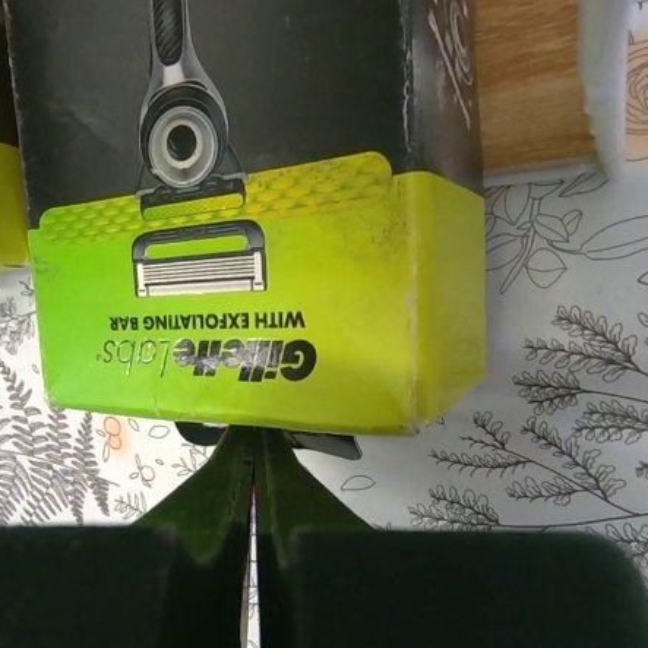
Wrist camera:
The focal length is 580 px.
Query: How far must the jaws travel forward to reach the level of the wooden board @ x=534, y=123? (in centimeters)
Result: 4.2 cm in the pointing direction.
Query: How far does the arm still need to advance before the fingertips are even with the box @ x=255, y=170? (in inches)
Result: 0.6 in ahead.
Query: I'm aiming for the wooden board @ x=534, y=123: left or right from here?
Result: Right!
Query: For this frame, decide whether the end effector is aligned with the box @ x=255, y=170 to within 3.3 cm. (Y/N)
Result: N
